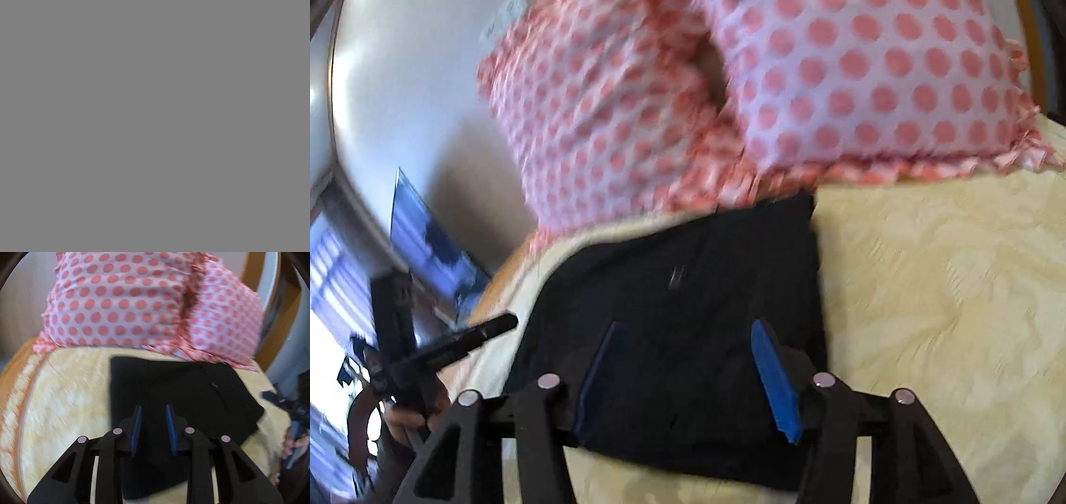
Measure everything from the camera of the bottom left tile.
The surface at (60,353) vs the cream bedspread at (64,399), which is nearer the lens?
cream bedspread at (64,399)

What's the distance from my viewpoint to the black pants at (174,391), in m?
0.204

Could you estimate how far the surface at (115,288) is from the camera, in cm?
22.7

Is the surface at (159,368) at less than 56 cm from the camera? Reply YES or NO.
YES.

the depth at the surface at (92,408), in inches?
7.0

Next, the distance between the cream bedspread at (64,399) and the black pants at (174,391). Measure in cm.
20.4

